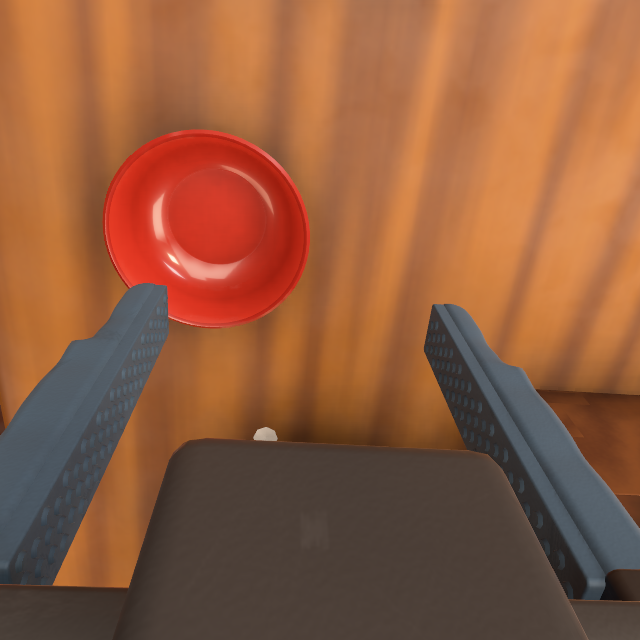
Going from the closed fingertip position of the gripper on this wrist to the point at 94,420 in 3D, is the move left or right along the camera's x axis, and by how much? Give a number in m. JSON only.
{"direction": "left", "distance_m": 0.037}

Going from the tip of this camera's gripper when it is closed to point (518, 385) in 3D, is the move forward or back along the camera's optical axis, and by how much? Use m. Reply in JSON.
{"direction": "back", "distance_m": 0.042}

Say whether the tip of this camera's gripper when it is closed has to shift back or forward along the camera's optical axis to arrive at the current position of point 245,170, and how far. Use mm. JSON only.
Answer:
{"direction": "forward", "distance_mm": 84}

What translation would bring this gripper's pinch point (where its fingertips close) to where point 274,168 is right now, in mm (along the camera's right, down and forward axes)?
(-13, -63, 56)

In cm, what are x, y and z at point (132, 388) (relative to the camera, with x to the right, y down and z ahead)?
(-4.4, 1.6, 12.7)

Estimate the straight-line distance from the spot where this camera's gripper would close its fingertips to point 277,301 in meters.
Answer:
0.084

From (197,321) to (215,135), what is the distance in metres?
0.085

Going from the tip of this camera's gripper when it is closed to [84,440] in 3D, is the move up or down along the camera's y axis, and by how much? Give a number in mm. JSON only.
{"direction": "down", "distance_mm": 22}

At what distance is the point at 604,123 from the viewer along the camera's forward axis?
0.258 meters

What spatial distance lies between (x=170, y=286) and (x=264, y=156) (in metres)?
0.083

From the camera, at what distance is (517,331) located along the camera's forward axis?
306mm

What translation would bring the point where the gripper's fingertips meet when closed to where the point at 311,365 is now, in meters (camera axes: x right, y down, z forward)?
(0.001, 0.027, 0.143)

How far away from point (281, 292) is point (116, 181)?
85 mm

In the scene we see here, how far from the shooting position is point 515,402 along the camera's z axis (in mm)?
118

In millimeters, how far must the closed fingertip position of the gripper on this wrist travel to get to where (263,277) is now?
105

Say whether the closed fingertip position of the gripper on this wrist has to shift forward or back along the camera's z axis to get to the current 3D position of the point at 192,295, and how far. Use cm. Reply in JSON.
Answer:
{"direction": "forward", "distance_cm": 9.8}

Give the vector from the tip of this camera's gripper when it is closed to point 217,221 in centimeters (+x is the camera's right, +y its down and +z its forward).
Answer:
(-4.4, -4.8, 9.6)

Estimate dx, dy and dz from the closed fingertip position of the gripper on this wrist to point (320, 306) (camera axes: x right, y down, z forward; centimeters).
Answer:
(0.6, -0.7, 12.6)

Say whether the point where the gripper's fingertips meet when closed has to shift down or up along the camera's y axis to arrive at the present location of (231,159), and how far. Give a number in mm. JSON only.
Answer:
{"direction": "up", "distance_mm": 74}

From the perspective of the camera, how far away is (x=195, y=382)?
1.028 ft
